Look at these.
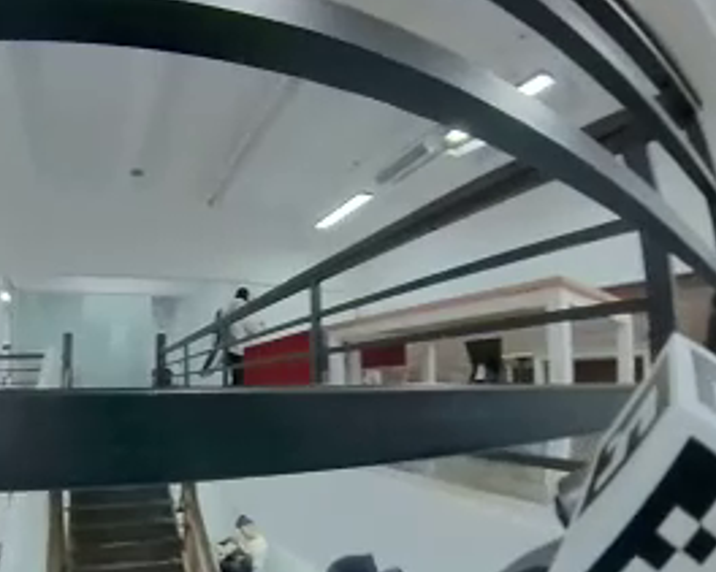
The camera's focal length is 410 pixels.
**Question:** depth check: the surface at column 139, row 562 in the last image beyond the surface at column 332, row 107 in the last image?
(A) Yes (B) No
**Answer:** (B) No

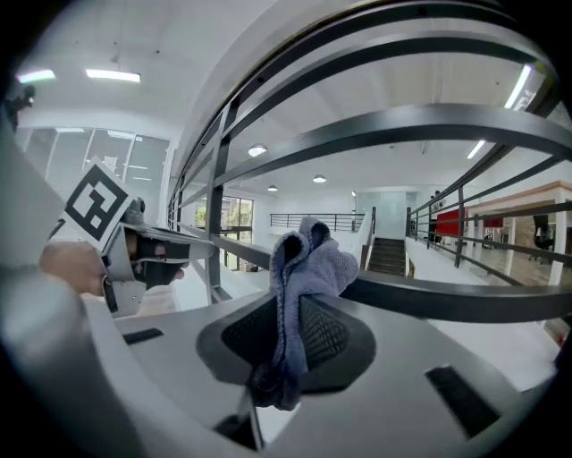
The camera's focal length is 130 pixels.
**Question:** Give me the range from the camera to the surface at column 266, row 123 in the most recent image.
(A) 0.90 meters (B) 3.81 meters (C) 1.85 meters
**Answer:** (B) 3.81 meters

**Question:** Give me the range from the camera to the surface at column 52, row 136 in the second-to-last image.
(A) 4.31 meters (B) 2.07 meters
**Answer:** (A) 4.31 meters

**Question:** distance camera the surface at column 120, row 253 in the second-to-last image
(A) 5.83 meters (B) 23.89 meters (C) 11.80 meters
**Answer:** (A) 5.83 meters

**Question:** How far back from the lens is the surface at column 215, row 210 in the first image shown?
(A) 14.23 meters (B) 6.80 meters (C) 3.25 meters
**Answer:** (B) 6.80 meters

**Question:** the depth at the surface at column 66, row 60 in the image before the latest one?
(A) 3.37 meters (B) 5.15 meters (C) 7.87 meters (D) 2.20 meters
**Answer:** (A) 3.37 meters

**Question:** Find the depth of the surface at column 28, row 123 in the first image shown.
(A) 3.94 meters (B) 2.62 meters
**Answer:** (A) 3.94 meters

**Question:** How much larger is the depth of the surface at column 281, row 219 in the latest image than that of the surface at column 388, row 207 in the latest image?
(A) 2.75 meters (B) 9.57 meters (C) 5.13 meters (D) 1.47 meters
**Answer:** (A) 2.75 meters

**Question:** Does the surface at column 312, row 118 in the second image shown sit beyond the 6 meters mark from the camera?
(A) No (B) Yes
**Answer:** (A) No

